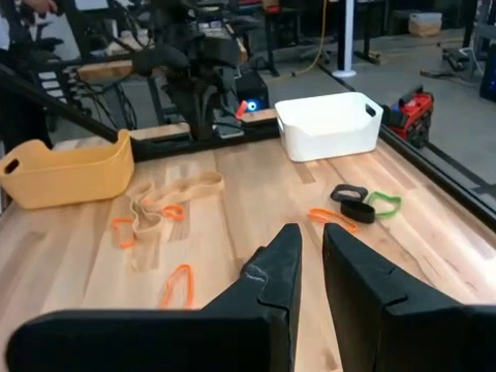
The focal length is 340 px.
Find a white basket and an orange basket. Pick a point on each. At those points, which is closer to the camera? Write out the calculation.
White basket: pixel (332, 113), depth ≈ 72.4 cm
Orange basket: pixel (47, 179), depth ≈ 53.8 cm
Depths: 53.8 < 72.4
Answer: orange basket
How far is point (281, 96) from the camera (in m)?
3.560
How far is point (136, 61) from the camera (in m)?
0.425
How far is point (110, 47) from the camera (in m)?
1.692
